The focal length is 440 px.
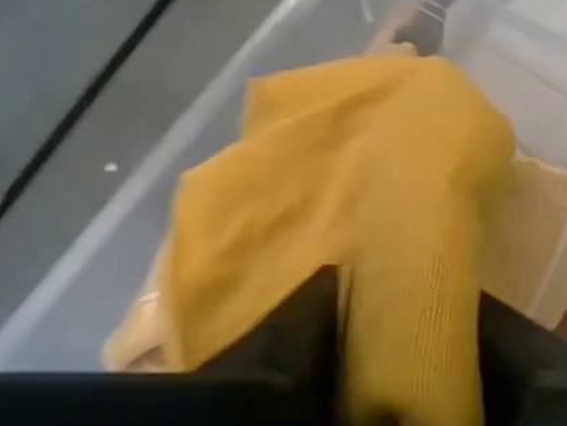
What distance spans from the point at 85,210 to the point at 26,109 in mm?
544

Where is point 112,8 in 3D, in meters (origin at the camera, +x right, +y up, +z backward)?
(-0.635, 0.768, -1.756)

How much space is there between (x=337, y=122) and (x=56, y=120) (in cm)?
185.9

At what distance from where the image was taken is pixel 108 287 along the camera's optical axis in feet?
1.177

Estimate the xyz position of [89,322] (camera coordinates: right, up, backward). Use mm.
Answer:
(-145, -83, -358)

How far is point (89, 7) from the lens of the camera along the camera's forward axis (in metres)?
1.809

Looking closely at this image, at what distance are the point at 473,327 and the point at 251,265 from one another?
6.2 centimetres

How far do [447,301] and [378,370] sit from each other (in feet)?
0.055

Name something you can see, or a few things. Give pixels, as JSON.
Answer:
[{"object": "mustard yellow towel", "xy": [357, 220]}]

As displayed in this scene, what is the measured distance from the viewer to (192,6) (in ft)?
5.235

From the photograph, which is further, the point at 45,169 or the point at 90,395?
the point at 45,169

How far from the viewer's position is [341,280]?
95 mm

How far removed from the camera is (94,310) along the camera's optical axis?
0.359 m

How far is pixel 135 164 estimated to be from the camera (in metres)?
1.544

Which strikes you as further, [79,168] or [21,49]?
[21,49]

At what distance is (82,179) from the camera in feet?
5.345

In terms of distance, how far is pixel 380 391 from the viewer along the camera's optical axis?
72mm

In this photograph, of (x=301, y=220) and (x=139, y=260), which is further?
(x=139, y=260)
